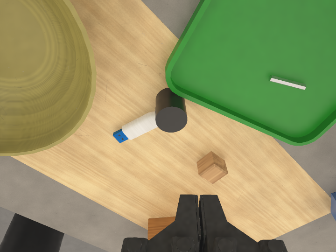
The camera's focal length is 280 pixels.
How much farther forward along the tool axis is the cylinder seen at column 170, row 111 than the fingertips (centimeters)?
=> 12.0
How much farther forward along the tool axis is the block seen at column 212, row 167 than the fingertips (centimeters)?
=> 13.3
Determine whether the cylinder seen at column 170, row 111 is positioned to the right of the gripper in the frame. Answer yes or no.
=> no
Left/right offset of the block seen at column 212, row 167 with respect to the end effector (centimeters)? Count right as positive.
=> +3.0
